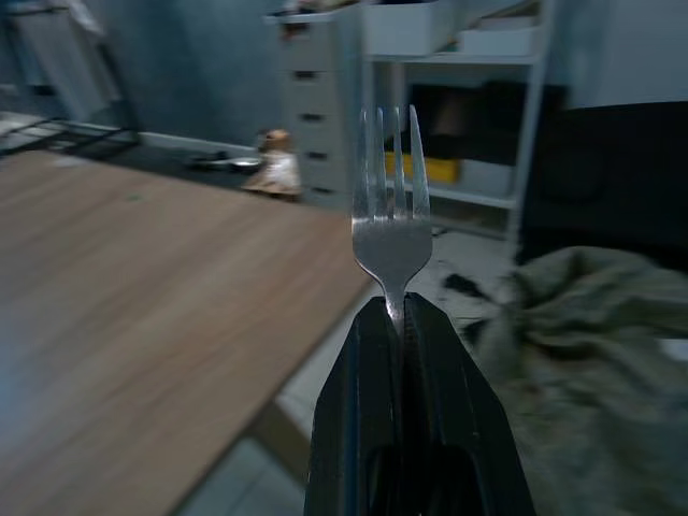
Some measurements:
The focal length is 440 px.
Operator: How far off is the silver fork near (x=392, y=243) from the spot at pixel (x=435, y=429)?
Robot: 2.5 inches
Operator: How far do you reckon the spot at pixel (x=27, y=274) is from the spot at pixel (x=324, y=435)?
Robot: 17.5 inches
Operator: Assess if the spot at pixel (x=435, y=429) is at a larger distance from the camera than the silver fork near (x=392, y=243).
Robot: no
Operator: Checking: how far is the spot at pixel (x=324, y=435) from my camera right now?
Robot: 2.7 inches
Operator: Less than 2 inches between the lens and the spot at pixel (x=488, y=409)?
Robot: no
